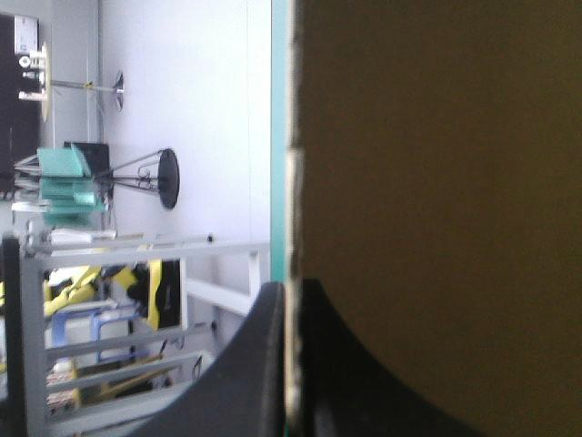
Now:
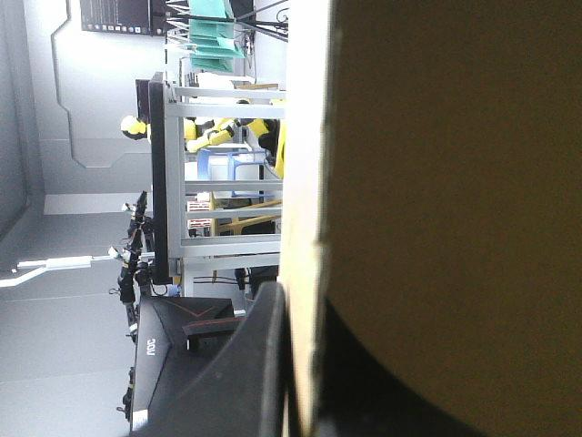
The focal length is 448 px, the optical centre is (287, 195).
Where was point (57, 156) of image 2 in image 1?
out of view
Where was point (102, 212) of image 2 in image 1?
out of view
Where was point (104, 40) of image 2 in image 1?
out of view
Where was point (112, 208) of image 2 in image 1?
out of view
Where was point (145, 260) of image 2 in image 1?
out of view
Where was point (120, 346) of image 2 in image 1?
out of view
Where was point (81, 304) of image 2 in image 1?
out of view
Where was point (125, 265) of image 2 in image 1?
out of view
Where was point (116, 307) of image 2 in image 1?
out of view
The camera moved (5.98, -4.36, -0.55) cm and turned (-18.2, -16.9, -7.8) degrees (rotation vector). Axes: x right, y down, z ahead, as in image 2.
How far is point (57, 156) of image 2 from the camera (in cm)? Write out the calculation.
Match in image 1: out of view, so can't triangulate
Estimated depth ≈ 532.6 cm
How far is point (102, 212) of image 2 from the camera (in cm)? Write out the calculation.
Match in image 1: out of view, so can't triangulate
Estimated depth ≈ 569.5 cm
